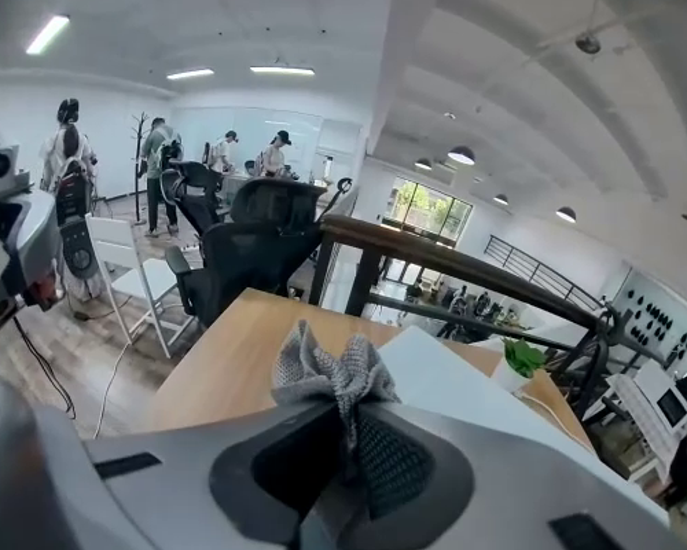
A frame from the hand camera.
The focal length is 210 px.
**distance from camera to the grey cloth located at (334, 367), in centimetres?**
Around 9.6 cm.

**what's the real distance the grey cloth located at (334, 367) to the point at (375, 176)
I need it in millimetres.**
Around 7568 mm.

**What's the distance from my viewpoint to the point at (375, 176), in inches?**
Around 266.8 in.

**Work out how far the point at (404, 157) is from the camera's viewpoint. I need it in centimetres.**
Around 619.4 cm.

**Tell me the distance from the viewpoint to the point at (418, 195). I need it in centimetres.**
Around 678.0 cm.

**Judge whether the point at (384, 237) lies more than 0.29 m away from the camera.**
Yep.

